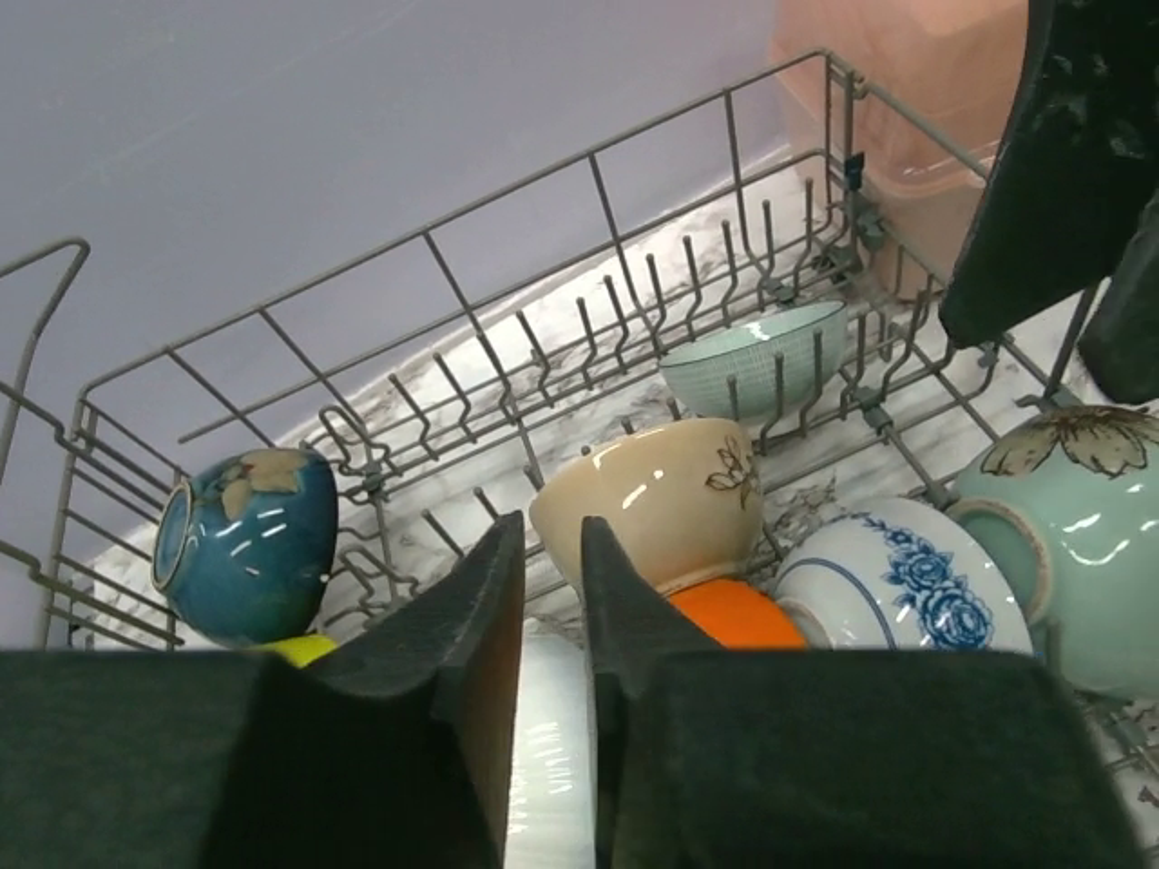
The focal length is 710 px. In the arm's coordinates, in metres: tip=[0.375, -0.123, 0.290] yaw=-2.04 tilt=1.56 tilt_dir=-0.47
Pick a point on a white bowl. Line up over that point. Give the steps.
White bowl: at (888, 578)
Where the gripper would land: (728, 809)
Offset right in the picture ~ 0.083 m
Offset up in the picture ~ 0.047 m
Picture right, in the arm's axes = (cos(yaw), sin(yaw)) = (cos(-2.04), sin(-2.04)) = (-0.452, -0.892)
Picture up, in the arm's axes = (-sin(yaw), cos(yaw)) = (0.892, -0.452)
Move = offset right * picture right + offset up * picture up = 0.083 * (-0.452, -0.892) + 0.047 * (0.892, -0.452) = (0.004, -0.095) m
New position = tip + move = (0.375, -0.123) + (0.004, -0.095) = (0.379, -0.218) m
Length of the move = sqrt(0.004**2 + (-0.095)**2) = 0.095 m
Lined up already (within 0.02 m)? 0.095 >= 0.02, so no
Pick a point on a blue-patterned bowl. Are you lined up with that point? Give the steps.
Blue-patterned bowl: at (247, 534)
Where the gripper would land: (728, 809)
Offset right in the picture ~ -0.220 m
Offset up in the picture ~ 0.118 m
Picture right, in the arm's axes = (cos(yaw), sin(yaw)) = (cos(-2.04), sin(-2.04)) = (-0.452, -0.892)
Picture up, in the arm's axes = (-sin(yaw), cos(yaw)) = (0.892, -0.452)
Move = offset right * picture right + offset up * picture up = -0.220 * (-0.452, -0.892) + 0.118 * (0.892, -0.452) = (0.205, 0.143) m
New position = tip + move = (0.375, -0.123) + (0.205, 0.143) = (0.580, 0.020) m
Length of the move = sqrt(0.205**2 + 0.143**2) = 0.250 m
Lined up (within 0.02 m)? 0.250 >= 0.02, so no
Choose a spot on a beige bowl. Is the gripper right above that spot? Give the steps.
Beige bowl: at (674, 487)
Where the gripper would land: (728, 809)
Offset right in the picture ~ 0.008 m, ignoring height (the point only appears left of the landing spot because of the viewpoint)
Offset up in the picture ~ 0.098 m
Picture right, in the arm's axes = (cos(yaw), sin(yaw)) = (cos(-2.04), sin(-2.04)) = (-0.452, -0.892)
Picture up, in the arm's axes = (-sin(yaw), cos(yaw)) = (0.892, -0.452)
Move = offset right * picture right + offset up * picture up = 0.008 * (-0.452, -0.892) + 0.098 * (0.892, -0.452) = (0.084, -0.051) m
New position = tip + move = (0.375, -0.123) + (0.084, -0.051) = (0.459, -0.174) m
Length of the move = sqrt(0.084**2 + (-0.051)**2) = 0.098 m
Lined up (within 0.02 m)? 0.098 >= 0.02, so no
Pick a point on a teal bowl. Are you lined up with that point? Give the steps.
Teal bowl: at (698, 370)
Where the gripper would land: (728, 809)
Offset right in the picture ~ 0.024 m, ignoring height (the point only appears left of the landing spot because of the viewpoint)
Offset up in the picture ~ 0.195 m
Picture right, in the arm's axes = (cos(yaw), sin(yaw)) = (cos(-2.04), sin(-2.04)) = (-0.452, -0.892)
Picture up, in the arm's axes = (-sin(yaw), cos(yaw)) = (0.892, -0.452)
Move = offset right * picture right + offset up * picture up = 0.024 * (-0.452, -0.892) + 0.195 * (0.892, -0.452) = (0.163, -0.110) m
New position = tip + move = (0.375, -0.123) + (0.163, -0.110) = (0.538, -0.233) m
Length of the move = sqrt(0.163**2 + (-0.110)**2) = 0.197 m
Lined up (within 0.02 m)? 0.197 >= 0.02, so no
